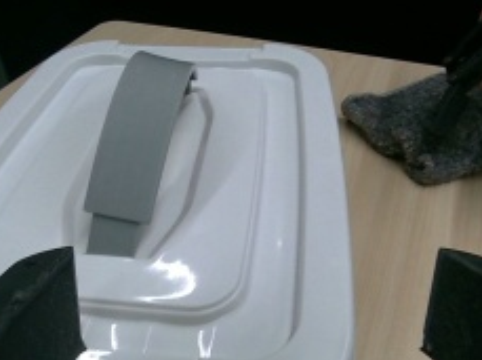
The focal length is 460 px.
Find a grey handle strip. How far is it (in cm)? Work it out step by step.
Location: (154, 81)
Edges: (99, 145), (163, 165)
Size in pixels = sqrt((163 - 99)^2 + (165 - 145)^2) = 67 px
Physical size: about 2.5 cm
Depth = focal length * physical size / size in pixels = 460 * 2.5 / 67 = 17.2 cm
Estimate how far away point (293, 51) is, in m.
0.274
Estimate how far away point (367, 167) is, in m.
0.407
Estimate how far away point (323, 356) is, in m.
0.129
